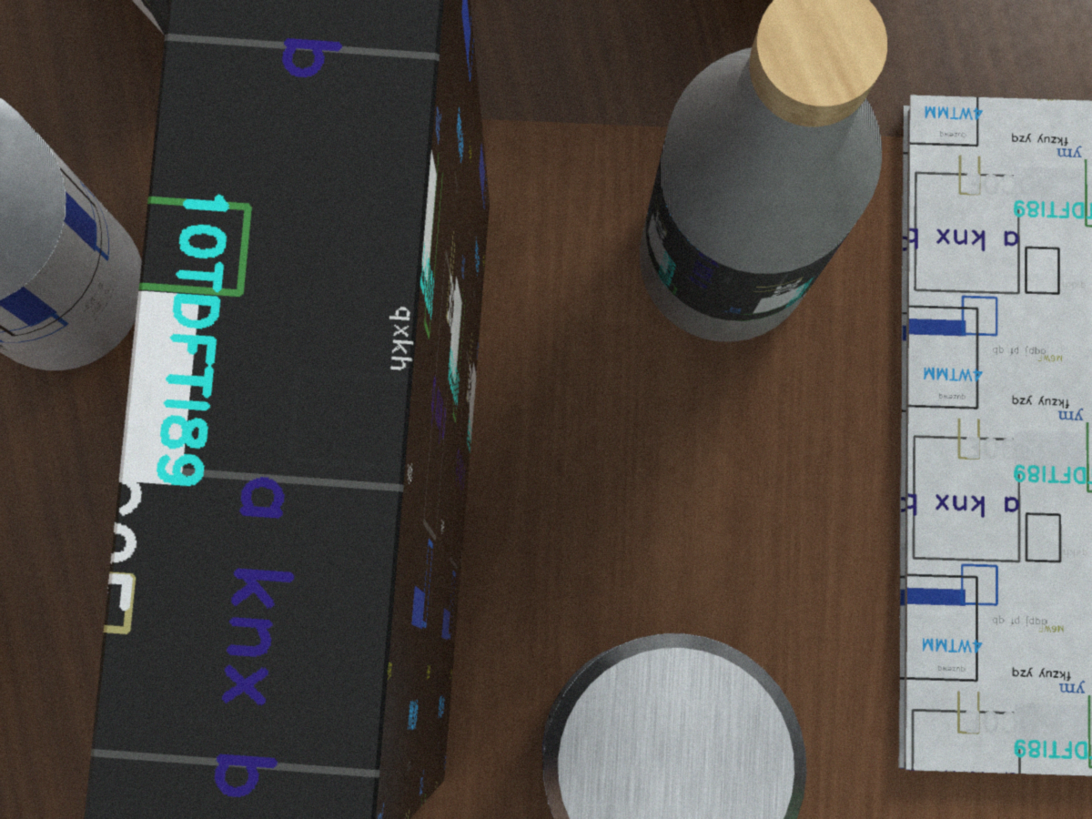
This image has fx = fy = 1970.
the spot at pixel (172, 448) vs the bottle at pixel (765, 170) nearer: The spot at pixel (172, 448).
the spot at pixel (850, 10) range from camera: 18 inches.
depth of the spot at pixel (103, 584): 26 inches.
camera range to the spot at pixel (1077, 452): 26 inches.
the spot at pixel (943, 747) camera distance: 25 inches.
sensor-to-spot at pixel (995, 195) distance: 26 inches.
depth reading for the spot at pixel (586, 445): 26 inches.
